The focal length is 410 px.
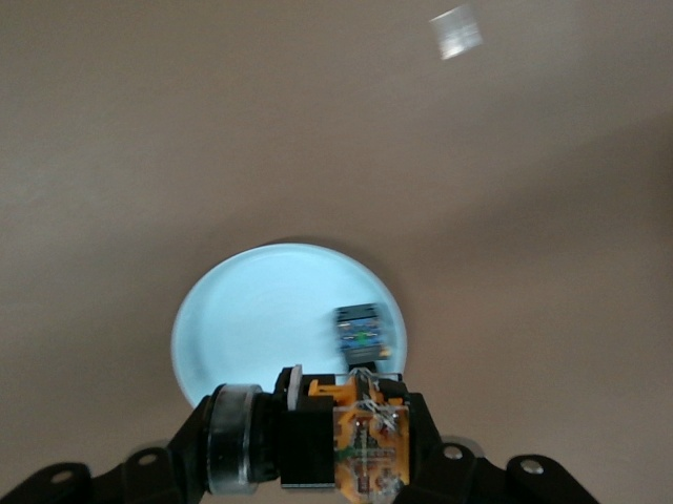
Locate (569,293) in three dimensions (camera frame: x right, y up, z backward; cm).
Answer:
(20.0, -3.2, -35.3)

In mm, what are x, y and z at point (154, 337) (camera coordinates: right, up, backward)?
(-154, -67, -335)

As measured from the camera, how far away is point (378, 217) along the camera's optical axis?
0.324m

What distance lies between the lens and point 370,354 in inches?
12.58

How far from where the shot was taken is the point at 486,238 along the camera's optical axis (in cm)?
33.5

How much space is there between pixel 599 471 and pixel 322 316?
0.331 meters

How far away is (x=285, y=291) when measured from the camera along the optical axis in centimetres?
32.9

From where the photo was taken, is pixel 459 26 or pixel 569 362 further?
pixel 569 362

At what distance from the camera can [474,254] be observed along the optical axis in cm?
33.8

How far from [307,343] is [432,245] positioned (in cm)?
13.2

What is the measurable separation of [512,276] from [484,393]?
0.113 m

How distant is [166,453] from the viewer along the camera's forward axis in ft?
0.376

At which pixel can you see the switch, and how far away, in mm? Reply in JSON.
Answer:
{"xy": [360, 330], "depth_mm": 317}

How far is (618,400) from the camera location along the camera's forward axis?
15.22 inches

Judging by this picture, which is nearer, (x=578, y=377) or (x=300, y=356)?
(x=300, y=356)

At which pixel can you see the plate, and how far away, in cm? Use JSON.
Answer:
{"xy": [247, 315], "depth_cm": 33.2}

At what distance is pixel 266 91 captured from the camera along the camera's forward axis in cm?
29.3

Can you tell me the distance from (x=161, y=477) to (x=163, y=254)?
0.242m
